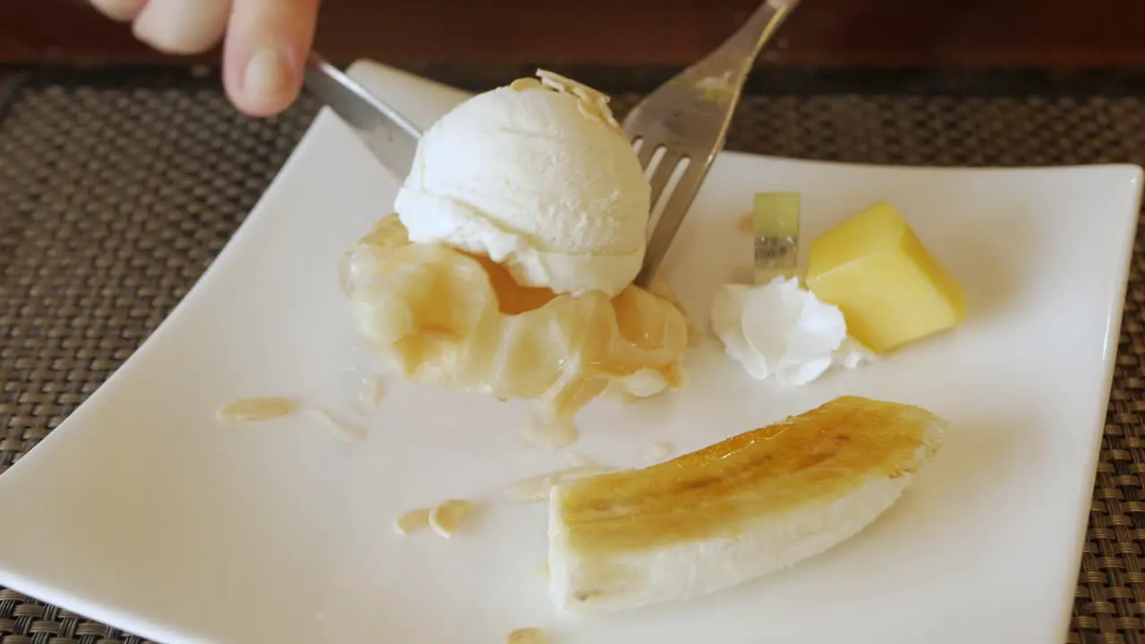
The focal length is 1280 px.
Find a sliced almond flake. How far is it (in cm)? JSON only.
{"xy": [257, 410], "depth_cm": 29.2}
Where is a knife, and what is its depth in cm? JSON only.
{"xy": [364, 114], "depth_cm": 33.5}
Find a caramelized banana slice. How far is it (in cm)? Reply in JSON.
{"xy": [734, 506], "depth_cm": 26.1}
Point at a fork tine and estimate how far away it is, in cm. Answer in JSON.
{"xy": [671, 219], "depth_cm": 32.1}
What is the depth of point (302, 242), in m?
0.333
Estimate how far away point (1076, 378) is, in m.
0.284
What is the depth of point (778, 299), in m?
0.311
